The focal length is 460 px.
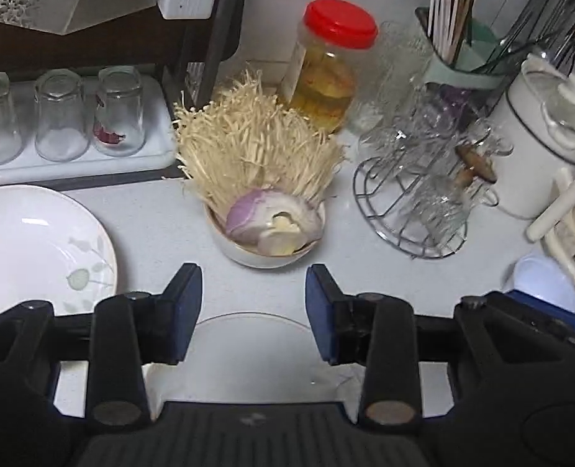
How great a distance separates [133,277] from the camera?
0.416 m

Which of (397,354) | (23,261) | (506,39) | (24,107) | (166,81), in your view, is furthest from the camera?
(506,39)

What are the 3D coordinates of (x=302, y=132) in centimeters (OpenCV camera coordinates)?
(1.5, -10.0, 45.4)

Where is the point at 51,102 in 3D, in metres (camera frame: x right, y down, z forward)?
(-0.237, -0.126, 0.411)

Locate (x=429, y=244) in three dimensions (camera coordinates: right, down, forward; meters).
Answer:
(0.173, 0.016, 0.551)

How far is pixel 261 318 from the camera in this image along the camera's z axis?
39.4 cm

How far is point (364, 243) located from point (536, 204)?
0.978 feet

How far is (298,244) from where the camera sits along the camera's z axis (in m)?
0.408

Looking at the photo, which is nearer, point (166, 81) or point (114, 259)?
point (114, 259)

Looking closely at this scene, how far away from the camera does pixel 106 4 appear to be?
1.044 feet

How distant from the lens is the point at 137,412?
0.209 ft

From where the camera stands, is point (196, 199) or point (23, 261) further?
point (196, 199)

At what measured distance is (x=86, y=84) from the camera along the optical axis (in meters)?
0.443

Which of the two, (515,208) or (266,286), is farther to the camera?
(515,208)

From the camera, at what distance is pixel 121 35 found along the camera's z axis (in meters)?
0.410

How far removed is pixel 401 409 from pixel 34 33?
1.483 ft

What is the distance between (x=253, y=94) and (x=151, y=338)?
14.25 inches

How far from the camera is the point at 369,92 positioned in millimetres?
582

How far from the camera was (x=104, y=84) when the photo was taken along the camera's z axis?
1.402ft

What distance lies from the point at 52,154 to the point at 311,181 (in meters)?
0.277

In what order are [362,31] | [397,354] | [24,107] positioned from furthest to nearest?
[362,31], [24,107], [397,354]

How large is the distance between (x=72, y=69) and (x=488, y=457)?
0.485m

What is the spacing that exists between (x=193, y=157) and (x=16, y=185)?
0.175 metres
